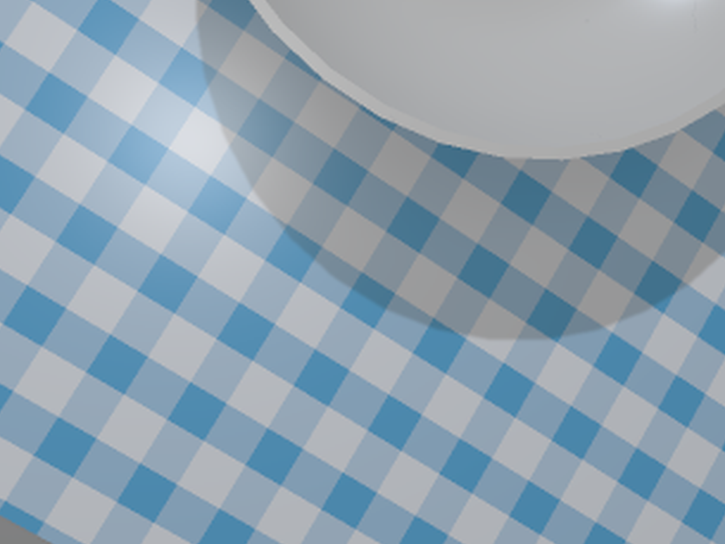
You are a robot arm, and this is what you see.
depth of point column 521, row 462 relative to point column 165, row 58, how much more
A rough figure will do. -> 3 centimeters
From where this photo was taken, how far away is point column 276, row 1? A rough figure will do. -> 19 centimeters
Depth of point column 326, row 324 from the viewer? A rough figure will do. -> 23 centimeters
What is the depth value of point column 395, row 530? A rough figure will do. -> 24 centimeters
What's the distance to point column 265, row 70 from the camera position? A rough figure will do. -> 22 centimeters
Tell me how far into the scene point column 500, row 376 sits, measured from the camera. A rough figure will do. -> 25 centimeters
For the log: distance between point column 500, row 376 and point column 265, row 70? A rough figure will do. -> 10 centimeters
